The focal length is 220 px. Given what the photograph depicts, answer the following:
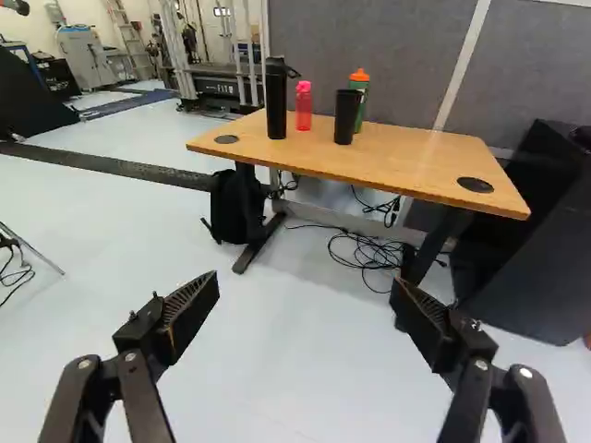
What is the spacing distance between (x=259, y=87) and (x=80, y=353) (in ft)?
10.315

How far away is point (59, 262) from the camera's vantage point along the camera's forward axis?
122.8 centimetres

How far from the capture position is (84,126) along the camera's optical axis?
304.5 centimetres

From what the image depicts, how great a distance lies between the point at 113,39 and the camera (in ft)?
15.631

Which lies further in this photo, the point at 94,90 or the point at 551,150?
the point at 94,90

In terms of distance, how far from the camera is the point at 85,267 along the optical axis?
1.213 meters

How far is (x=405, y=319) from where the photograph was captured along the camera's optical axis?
0.156m

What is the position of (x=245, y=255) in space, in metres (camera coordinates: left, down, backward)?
(0.336, 0.145, -1.265)

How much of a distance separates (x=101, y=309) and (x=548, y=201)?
182.9cm

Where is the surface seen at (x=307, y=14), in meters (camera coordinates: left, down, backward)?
(-0.019, -0.909, -0.907)

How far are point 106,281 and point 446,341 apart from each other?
5.030ft

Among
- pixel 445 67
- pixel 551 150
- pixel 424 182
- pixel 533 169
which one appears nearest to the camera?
pixel 424 182

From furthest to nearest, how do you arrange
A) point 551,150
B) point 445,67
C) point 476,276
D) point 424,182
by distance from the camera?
1. point 476,276
2. point 445,67
3. point 551,150
4. point 424,182

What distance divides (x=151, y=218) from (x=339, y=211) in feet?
4.311

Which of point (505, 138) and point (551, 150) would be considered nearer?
point (551, 150)

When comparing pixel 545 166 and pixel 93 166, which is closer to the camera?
pixel 545 166

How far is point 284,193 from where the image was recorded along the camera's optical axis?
1556 millimetres

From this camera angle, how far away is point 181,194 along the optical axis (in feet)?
5.858

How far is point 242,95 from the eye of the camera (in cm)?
294.1

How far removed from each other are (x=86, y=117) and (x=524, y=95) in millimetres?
5034

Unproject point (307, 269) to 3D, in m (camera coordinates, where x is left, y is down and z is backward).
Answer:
(-0.025, 0.223, -1.227)

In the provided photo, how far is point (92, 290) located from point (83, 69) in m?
5.540

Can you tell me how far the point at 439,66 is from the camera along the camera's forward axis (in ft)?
2.854
